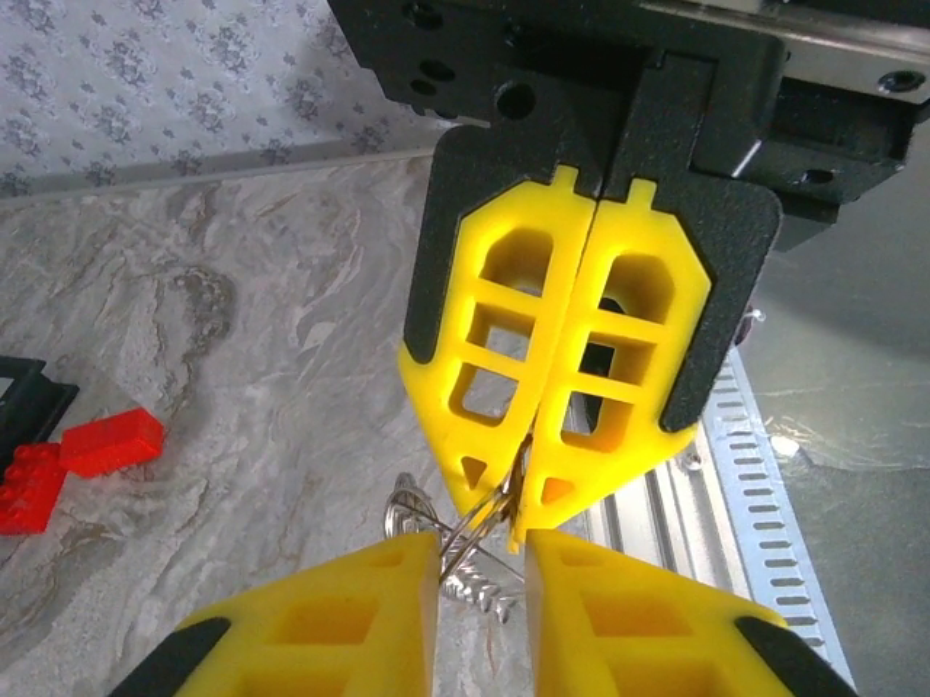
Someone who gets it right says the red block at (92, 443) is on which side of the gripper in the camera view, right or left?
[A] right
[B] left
[B] left
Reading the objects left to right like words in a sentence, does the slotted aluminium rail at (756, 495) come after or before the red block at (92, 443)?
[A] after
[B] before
[A] after
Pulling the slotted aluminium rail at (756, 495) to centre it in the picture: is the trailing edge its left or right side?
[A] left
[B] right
[B] right
